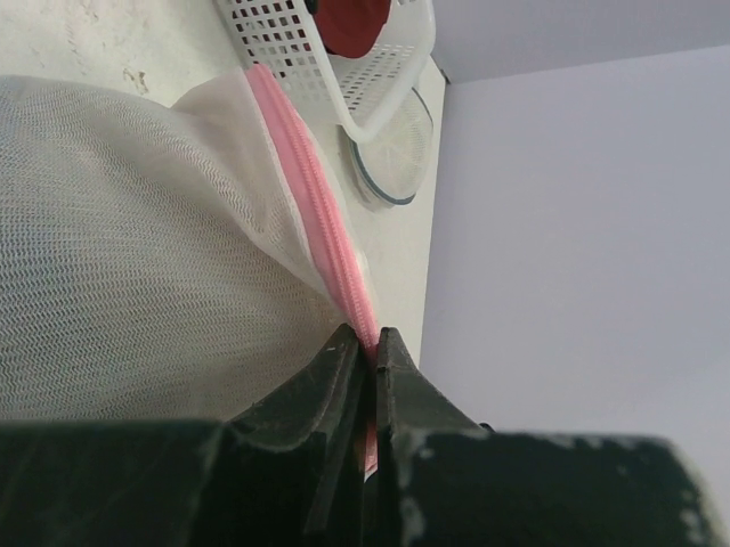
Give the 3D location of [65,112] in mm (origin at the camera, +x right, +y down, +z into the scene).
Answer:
(-109, -59, 184)

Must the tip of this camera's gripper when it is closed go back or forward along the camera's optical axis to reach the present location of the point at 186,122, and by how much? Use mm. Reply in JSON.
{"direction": "forward", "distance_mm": 23}

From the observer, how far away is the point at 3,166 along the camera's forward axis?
171 mm

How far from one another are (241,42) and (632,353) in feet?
2.198

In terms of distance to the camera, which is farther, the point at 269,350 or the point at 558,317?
the point at 558,317

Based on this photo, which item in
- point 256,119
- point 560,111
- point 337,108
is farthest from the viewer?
point 560,111

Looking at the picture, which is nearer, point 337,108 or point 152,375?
point 152,375

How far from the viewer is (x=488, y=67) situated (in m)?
0.899

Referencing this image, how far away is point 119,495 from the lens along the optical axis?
0.102 feet

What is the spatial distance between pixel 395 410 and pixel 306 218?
7.2cm

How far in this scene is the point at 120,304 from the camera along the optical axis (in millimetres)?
163

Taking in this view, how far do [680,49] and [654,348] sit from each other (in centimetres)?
49.1

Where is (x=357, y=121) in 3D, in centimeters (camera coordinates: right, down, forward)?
(-0.6, -13.6, 44.3)

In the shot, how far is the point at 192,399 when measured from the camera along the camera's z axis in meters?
0.167

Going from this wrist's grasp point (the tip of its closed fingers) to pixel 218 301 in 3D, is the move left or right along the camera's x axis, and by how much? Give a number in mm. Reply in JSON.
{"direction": "left", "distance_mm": 51}

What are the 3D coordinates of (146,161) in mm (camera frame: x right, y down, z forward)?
(-74, -38, 172)

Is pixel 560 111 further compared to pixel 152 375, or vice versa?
pixel 560 111

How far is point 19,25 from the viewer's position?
291 mm

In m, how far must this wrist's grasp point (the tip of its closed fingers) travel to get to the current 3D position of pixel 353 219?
0.482

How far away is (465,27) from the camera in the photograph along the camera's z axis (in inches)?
31.60

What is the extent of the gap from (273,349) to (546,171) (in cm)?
78.7

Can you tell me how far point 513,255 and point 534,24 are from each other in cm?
37.3

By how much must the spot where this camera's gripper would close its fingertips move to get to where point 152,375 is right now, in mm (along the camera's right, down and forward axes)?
(-72, 15, 15)

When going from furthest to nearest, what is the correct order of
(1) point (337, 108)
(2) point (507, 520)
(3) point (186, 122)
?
(1) point (337, 108) > (3) point (186, 122) > (2) point (507, 520)

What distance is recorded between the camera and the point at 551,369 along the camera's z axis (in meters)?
0.771

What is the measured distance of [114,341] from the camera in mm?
162

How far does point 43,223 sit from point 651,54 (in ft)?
3.065
